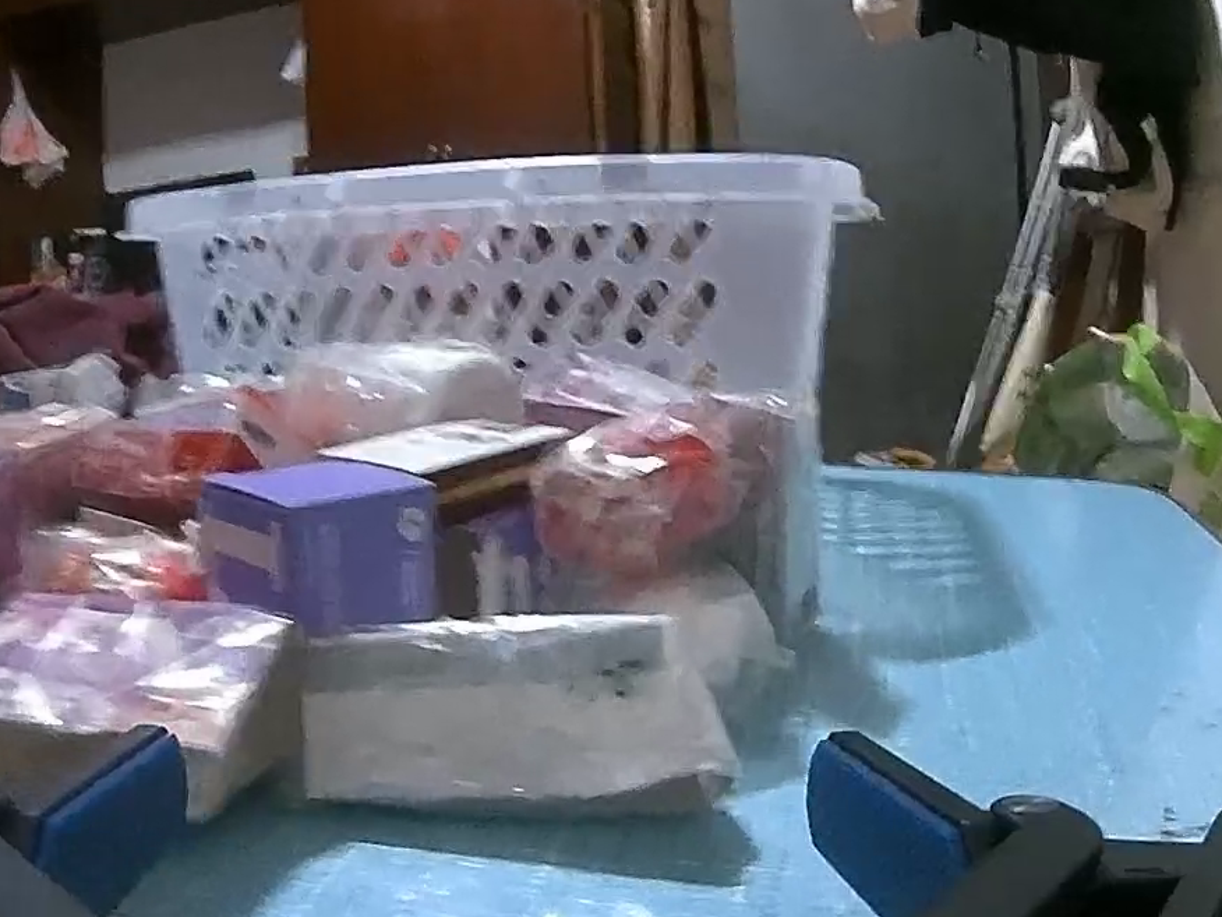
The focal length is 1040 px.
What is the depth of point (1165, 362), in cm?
71.8
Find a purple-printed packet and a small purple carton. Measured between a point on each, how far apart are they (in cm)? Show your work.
Purple-printed packet: at (110, 679), depth ≈ 17.4 cm
Small purple carton: at (327, 539), depth ≈ 20.2 cm
Difference in the image plane ≈ 4.3 cm
Depth difference = 20.2 − 17.4 = 2.8 cm
Total distance = √(difference in the image plane² + depth difference²) = √(4.3² + 2.8²) = 5.1 cm
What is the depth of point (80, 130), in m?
3.27
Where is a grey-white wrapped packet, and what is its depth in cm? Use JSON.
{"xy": [515, 706], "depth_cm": 18.5}
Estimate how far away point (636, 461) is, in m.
0.23
